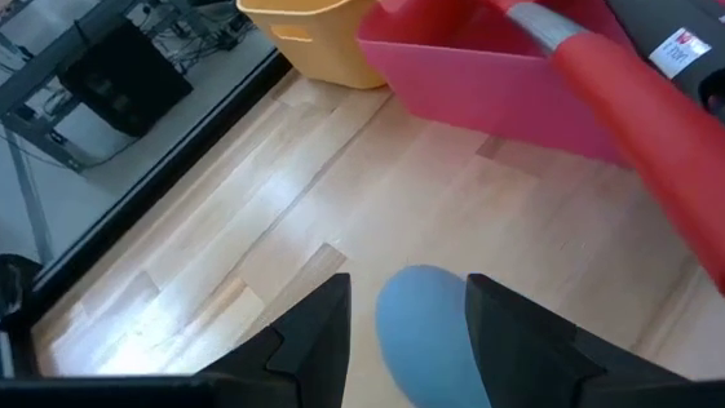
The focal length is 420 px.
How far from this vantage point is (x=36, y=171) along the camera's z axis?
2.906 metres

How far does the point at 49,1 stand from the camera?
272.3 cm

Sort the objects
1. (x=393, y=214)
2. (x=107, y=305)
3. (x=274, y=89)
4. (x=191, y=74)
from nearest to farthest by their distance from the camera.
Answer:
(x=393, y=214), (x=107, y=305), (x=274, y=89), (x=191, y=74)

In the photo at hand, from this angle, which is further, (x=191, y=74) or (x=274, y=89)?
(x=191, y=74)

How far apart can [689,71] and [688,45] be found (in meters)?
0.013

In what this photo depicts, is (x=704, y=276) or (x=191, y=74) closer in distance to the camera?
(x=704, y=276)

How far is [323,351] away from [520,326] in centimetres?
3.5

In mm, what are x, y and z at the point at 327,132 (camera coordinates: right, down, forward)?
(-27, -56, 332)

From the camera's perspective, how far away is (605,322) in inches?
6.92

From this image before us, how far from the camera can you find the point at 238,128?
0.391 metres

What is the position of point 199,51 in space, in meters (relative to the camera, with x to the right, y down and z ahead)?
(-1.100, -1.034, 2.872)

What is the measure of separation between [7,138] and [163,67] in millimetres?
2025

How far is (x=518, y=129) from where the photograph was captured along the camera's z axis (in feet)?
0.780

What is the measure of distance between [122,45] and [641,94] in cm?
273.7

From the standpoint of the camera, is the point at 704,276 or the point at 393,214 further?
the point at 393,214

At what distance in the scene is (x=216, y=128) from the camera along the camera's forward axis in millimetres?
388

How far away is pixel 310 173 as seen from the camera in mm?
311

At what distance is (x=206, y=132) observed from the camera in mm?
384

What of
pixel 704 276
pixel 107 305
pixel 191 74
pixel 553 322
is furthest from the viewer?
pixel 191 74

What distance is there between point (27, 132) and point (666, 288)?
3112 millimetres

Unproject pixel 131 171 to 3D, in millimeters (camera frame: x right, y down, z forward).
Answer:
(-1296, -183, 2363)

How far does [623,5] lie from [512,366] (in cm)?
17.5

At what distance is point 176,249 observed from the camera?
1.071 feet
